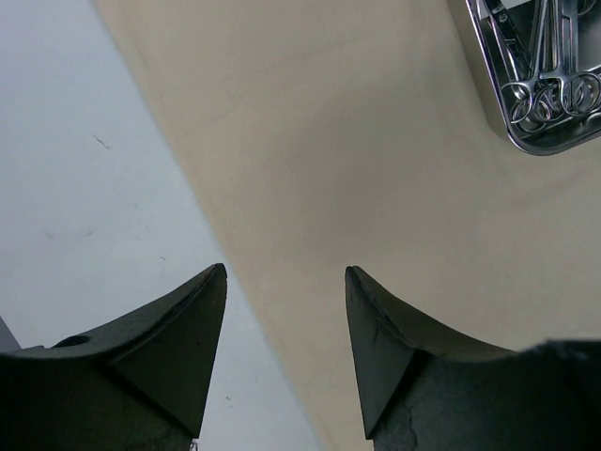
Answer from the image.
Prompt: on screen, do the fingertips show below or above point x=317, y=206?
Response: Below.

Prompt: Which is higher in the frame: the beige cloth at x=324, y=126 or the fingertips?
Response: The beige cloth at x=324, y=126.

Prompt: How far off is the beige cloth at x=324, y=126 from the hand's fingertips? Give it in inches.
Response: 7.0 in.

